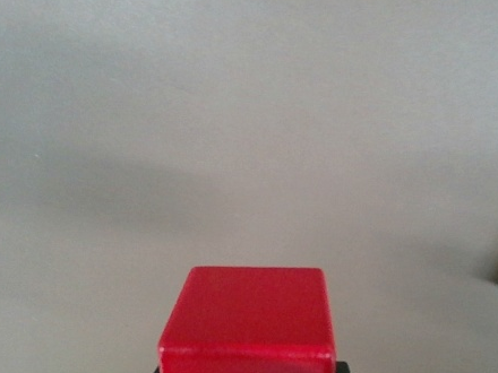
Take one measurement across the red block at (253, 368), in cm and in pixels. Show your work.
Physical span ≈ 4.8 cm
Opposite edges: (160, 367), (334, 370)
Span in pixels = sqrt((334 - 160)^2 + (370 - 367)^2) = 174 px
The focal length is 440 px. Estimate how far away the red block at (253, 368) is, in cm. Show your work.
Distance from the camera = focal length * physical span / span in pixels = 440 * 4.8 / 174 = 12.1 cm
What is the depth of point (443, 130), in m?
0.32
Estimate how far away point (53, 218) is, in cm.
39.0
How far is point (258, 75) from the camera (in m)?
0.33
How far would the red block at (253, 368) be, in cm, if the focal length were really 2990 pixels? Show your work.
Distance from the camera = focal length * physical span / span in pixels = 2990 * 4.8 / 174 = 82.5 cm
